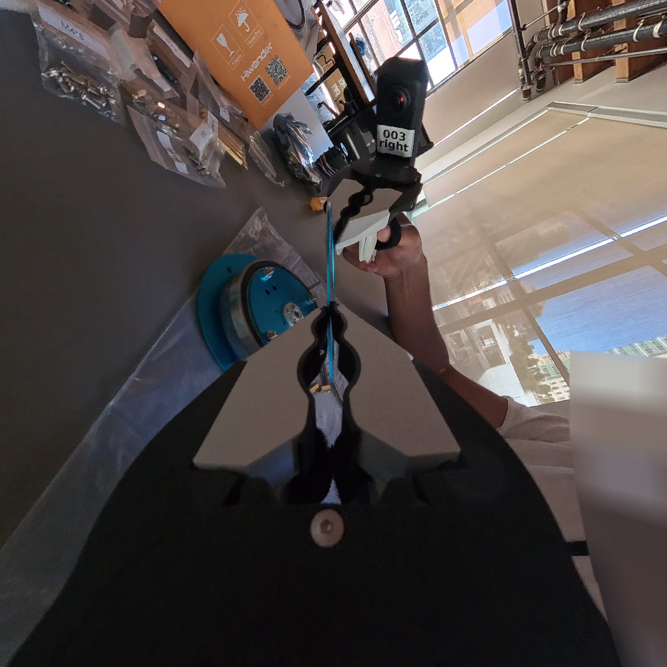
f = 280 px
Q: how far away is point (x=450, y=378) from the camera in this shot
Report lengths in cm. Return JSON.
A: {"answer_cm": 48.5}
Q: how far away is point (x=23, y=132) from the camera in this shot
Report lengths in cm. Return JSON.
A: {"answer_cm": 12.9}
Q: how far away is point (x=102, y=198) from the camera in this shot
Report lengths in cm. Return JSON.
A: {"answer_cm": 14.8}
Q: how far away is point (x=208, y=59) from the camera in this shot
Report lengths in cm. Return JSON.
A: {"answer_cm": 27.0}
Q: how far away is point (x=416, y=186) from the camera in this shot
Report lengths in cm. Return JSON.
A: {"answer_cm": 28.3}
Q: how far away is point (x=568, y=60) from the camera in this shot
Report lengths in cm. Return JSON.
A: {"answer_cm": 387.2}
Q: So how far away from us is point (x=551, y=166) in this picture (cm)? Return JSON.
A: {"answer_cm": 308.4}
